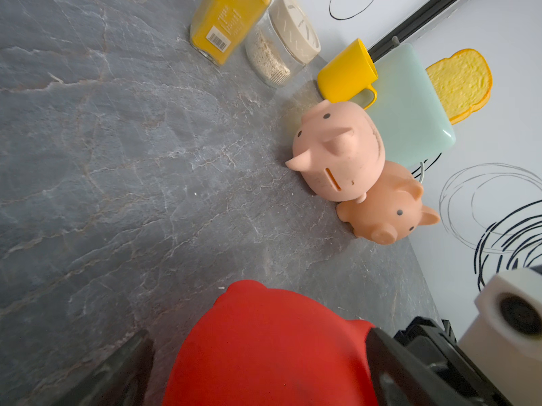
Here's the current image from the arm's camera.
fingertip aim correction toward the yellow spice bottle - left by 31 millimeters; up by 138 millimeters
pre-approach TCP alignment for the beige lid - right by 40 millimeters; up by 144 millimeters
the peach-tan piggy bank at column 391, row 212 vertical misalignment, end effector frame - down by 52 millimeters
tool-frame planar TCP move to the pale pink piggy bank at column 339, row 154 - right by 88 millimeters; up by 24 millimeters
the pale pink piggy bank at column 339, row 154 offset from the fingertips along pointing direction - 178 millimeters
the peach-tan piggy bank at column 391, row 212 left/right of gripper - right
